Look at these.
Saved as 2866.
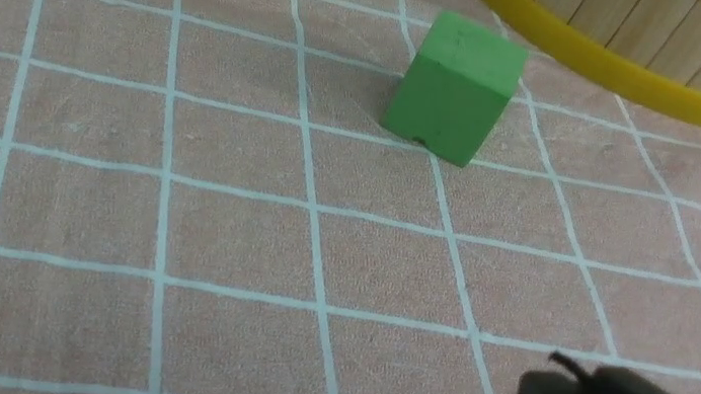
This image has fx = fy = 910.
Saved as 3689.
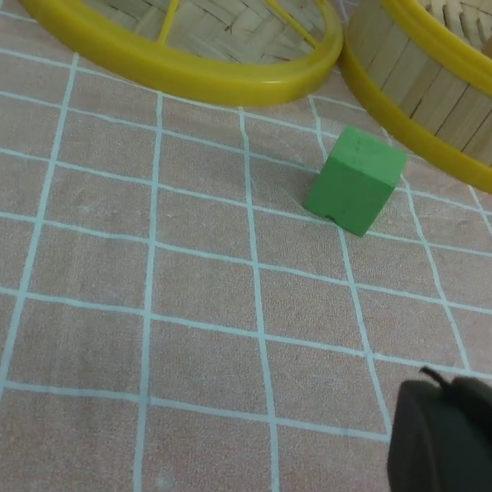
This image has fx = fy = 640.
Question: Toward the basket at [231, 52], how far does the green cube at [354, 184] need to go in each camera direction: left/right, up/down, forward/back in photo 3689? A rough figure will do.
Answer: left by 5 centimeters, up by 8 centimeters, forward by 6 centimeters

